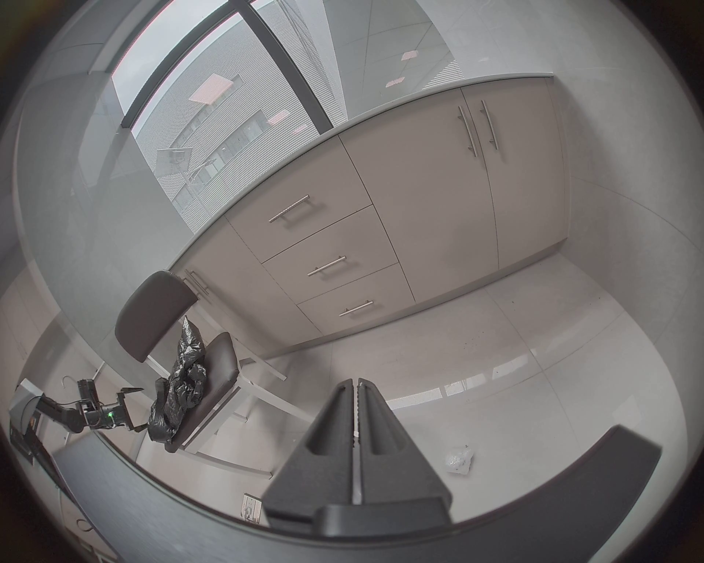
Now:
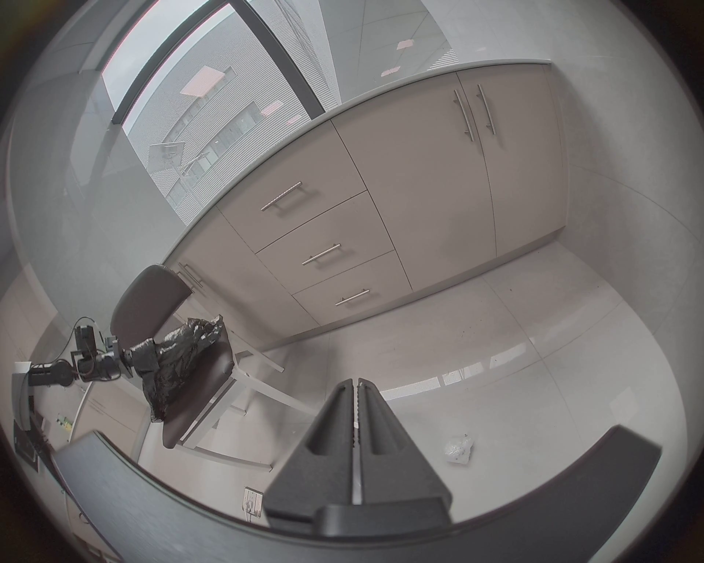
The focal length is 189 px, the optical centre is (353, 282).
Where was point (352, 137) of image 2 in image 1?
[359, 152]
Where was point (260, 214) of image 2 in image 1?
[267, 225]
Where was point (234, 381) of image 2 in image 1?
[239, 388]
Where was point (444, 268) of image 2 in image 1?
[447, 280]
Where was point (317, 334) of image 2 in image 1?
[320, 343]
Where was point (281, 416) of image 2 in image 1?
[283, 424]
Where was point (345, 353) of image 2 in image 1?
[348, 362]
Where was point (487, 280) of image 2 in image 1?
[489, 292]
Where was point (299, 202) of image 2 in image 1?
[306, 215]
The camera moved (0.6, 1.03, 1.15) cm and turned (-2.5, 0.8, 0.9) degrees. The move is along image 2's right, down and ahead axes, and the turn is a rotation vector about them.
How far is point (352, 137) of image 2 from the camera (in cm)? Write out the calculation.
In image 1: (359, 152)
Lens distortion: too large to triangulate
Depth by eye ≈ 40.9 cm
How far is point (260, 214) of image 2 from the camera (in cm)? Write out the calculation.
In image 1: (267, 225)
Lens distortion: too large to triangulate
Depth by eye ≈ 53.3 cm
